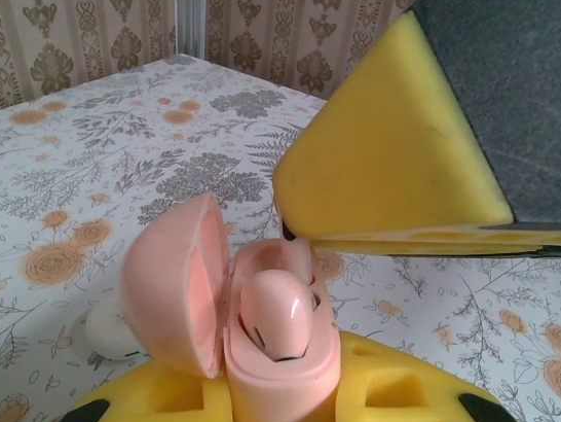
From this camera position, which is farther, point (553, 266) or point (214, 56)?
point (214, 56)

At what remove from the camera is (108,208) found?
374 millimetres

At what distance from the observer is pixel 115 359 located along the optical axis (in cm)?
25.5

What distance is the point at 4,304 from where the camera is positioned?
0.915 feet

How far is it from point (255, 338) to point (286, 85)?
0.718 metres

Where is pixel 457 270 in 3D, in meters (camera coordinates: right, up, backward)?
(0.164, -0.055, -0.371)

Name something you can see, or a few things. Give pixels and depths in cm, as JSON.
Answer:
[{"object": "pale pink earbud", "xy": [281, 316], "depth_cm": 6.5}, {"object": "pink charging case", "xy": [283, 390], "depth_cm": 6.2}]

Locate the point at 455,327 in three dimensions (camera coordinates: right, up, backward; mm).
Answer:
(139, -92, -318)

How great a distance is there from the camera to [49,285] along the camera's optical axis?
0.973 feet

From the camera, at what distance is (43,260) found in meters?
0.314

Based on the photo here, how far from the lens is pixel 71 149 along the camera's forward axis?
0.443 metres

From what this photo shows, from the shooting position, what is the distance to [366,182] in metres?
0.065

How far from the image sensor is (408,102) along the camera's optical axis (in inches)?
2.32

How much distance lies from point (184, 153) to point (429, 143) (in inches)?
17.12

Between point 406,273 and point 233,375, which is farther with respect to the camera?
point 406,273

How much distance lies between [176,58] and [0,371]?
2.013 feet

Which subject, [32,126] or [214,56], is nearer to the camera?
[32,126]
